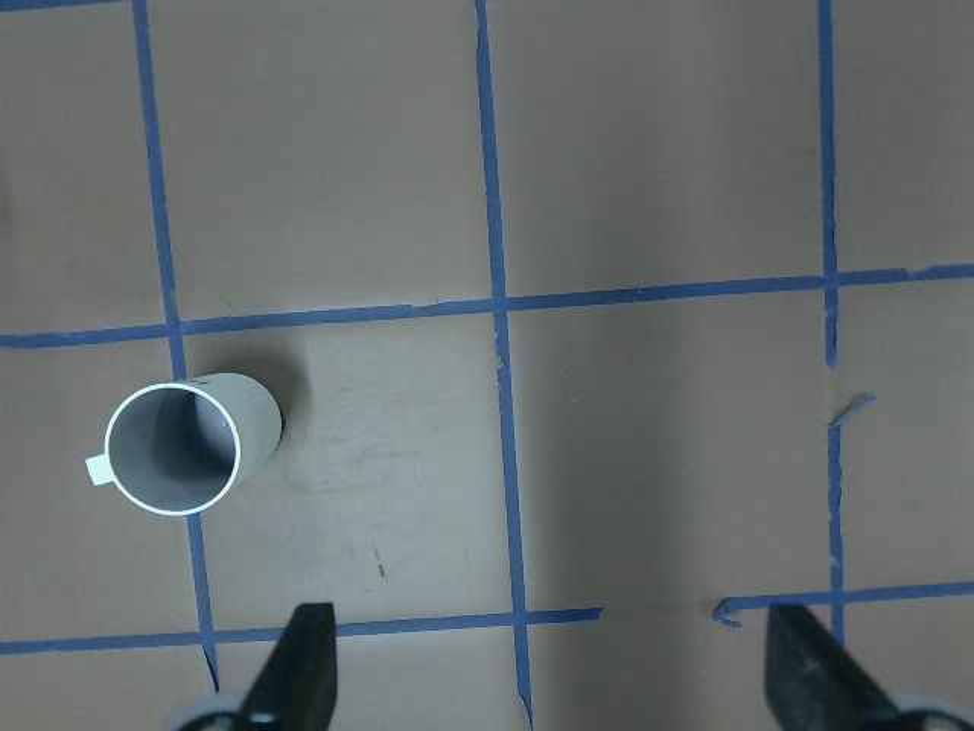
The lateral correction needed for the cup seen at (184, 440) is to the left.
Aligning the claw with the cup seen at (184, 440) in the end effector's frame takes 238 millimetres left and 34 millimetres down.
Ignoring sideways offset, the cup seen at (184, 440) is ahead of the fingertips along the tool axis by 356 millimetres.
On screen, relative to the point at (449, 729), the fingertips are higher.
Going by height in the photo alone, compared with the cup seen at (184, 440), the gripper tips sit lower.
